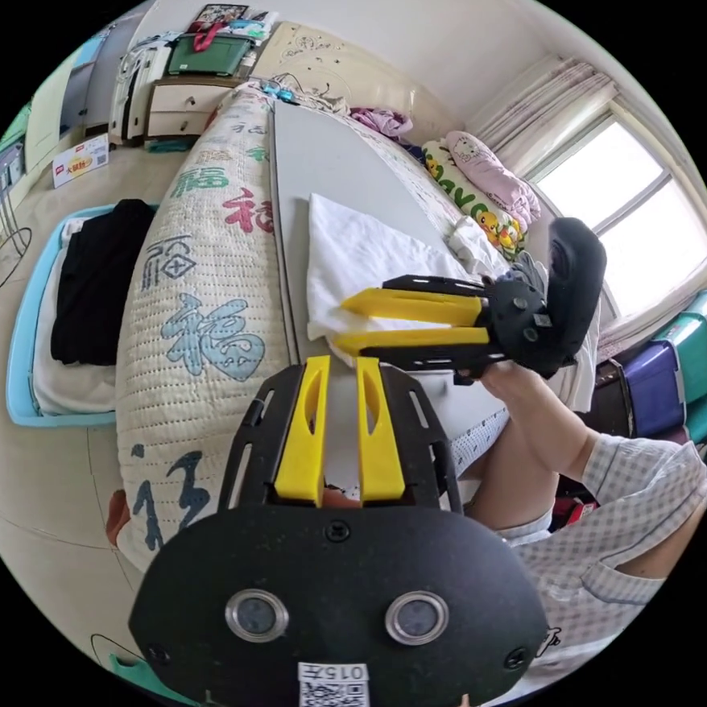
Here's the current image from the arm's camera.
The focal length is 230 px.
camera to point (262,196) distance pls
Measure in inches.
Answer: 11.1 in or so.
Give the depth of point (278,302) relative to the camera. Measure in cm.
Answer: Estimated at 21.7 cm.
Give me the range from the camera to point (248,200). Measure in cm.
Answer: 26.2 cm.
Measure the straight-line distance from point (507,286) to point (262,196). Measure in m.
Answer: roughly 0.349 m
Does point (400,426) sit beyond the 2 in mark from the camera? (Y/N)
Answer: Y
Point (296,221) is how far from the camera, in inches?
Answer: The camera is 10.7 in from point (296,221).
